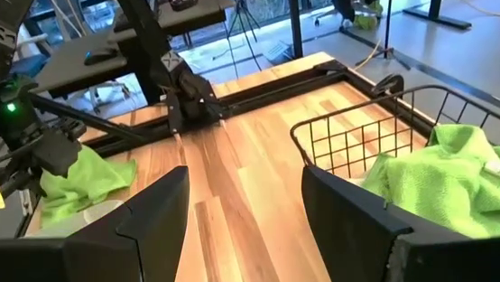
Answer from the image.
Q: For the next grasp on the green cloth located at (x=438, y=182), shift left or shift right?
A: right
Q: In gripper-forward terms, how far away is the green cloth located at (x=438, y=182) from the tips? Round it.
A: ~6 inches
